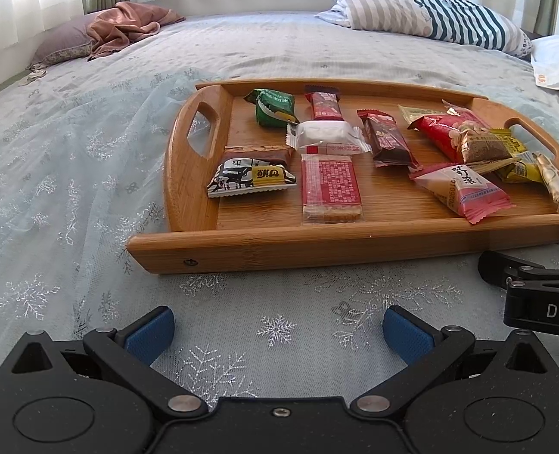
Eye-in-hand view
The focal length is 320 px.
Q: Please report the distance between the lens and the bed near (x=46, y=219). (in mm)
A: 198 millimeters.
Q: Estimate the camera's range to the black-and-white packet near (x=251, y=177). (in mm)
A: 198 millimeters.
Q: is the dark maroon bar near (x=391, y=140) closer than 150 millimeters to the camera
Yes or no?
A: No.
Q: What's the camera depth reading for point (x=17, y=248) (mm)?
A: 175 millimeters.
Q: Which would the camera see as farther away: point (x=90, y=367) or the white packet near (x=325, y=137)?
A: The white packet near (x=325, y=137).
Q: Is the distance from the camera to the small red bar near (x=325, y=105) smaller than the distance from the camera to the brown bar near (x=259, y=153)? Yes or no?
A: No.
